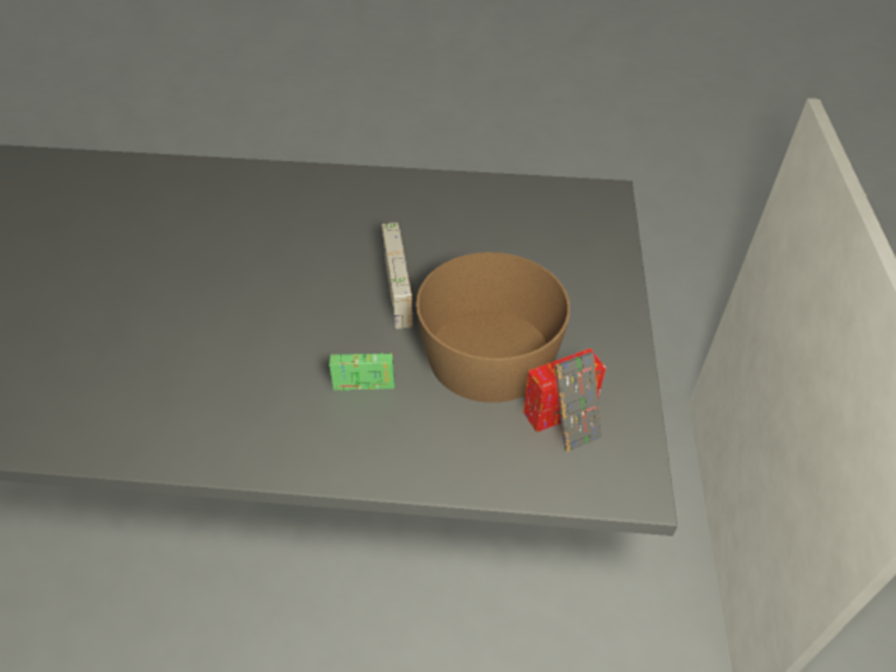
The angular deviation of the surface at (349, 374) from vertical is 0°.
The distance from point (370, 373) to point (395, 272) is 18 cm.
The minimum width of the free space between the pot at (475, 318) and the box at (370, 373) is 5 cm.
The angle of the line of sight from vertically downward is 43°.
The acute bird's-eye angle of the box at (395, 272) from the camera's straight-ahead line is 9°.
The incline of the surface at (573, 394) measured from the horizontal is 66°.
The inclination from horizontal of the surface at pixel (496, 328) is 0°.
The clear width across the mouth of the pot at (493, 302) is 21 cm.
